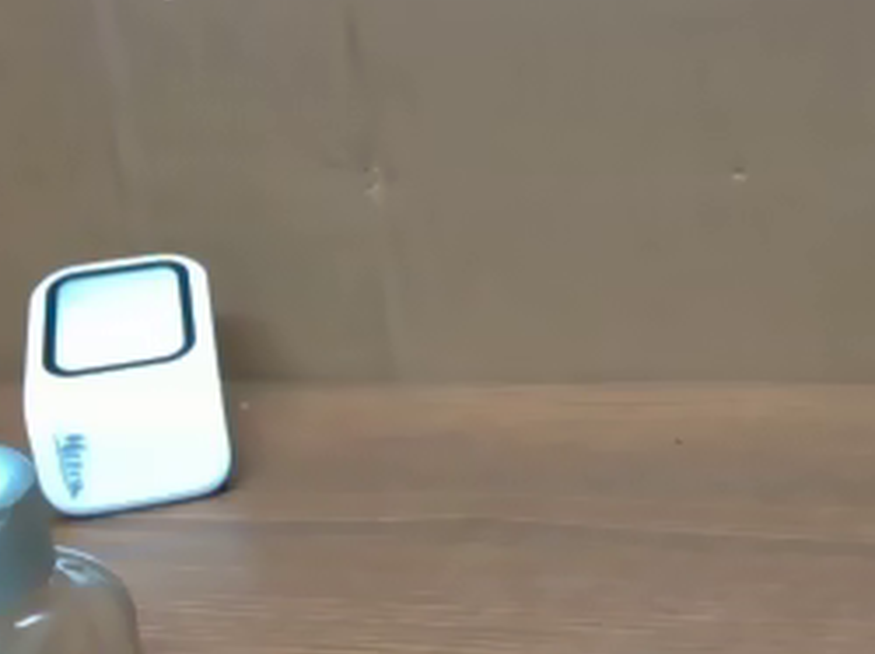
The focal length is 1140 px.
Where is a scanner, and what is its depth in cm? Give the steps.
Pixel: (127, 379)
Edges: (25, 400), (219, 370)
Span in pixels = sqrt((219 - 25)^2 + (400 - 370)^2) = 196 px
Physical span: about 8.9 cm
Depth = focal length * physical span / span in pixels = 1140 * 8.9 / 196 = 51.8 cm
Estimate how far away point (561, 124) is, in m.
0.58
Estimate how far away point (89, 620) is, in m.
0.23
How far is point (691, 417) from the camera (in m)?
0.58
